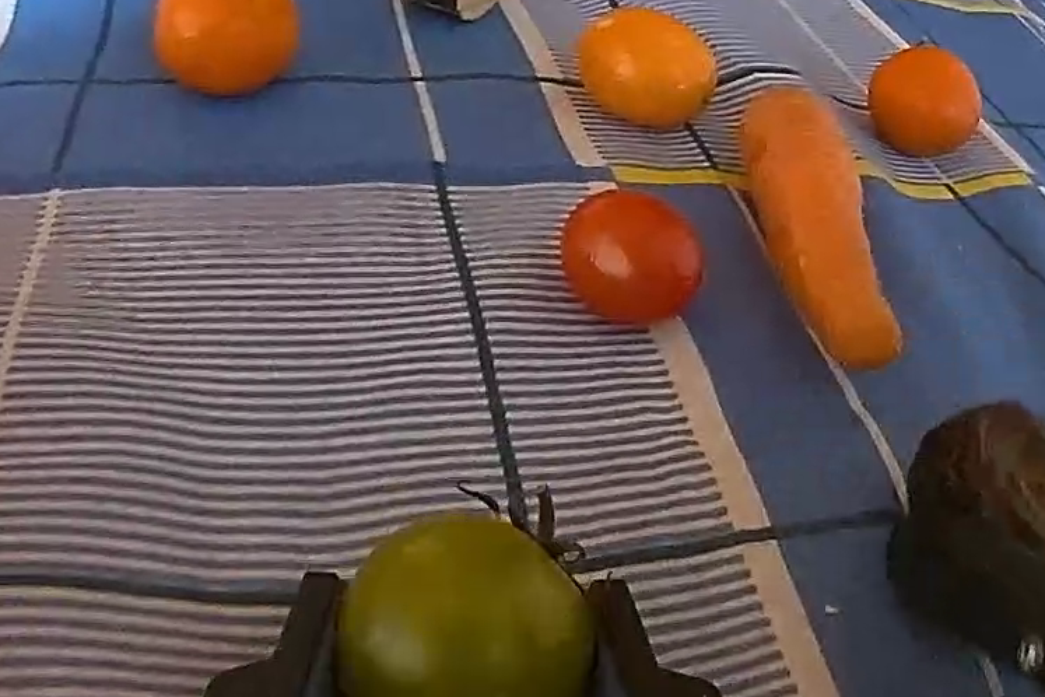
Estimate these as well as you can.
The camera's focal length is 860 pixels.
<question>To push the carrot out of the shot without it ever being centred, should the camera turn right or left?</question>
<answer>left</answer>
<question>Looking through the camera, which side of the green tomato seen at 469,633 does the red tomato seen at 633,255 not sit on, right or left?</question>
<answer>left</answer>
<question>If a lamp at the camera lit two equally pale objects, which would get more light, the green tomato seen at 469,633 or the carrot?</question>
<answer>the green tomato</answer>
<question>If the gripper ignored the item closer to the image's top edge, which of the red tomato seen at 633,255 or the beet would it pick?</question>
<answer>the beet</answer>
<question>Moving at the same steady speed straight from the camera, which could the gripper reach last, the green tomato seen at 469,633 or the carrot?</question>
<answer>the carrot</answer>
<question>Reading this image like a line of English text, which would you reach first, the red tomato seen at 633,255 or the beet?</question>
<answer>the red tomato</answer>
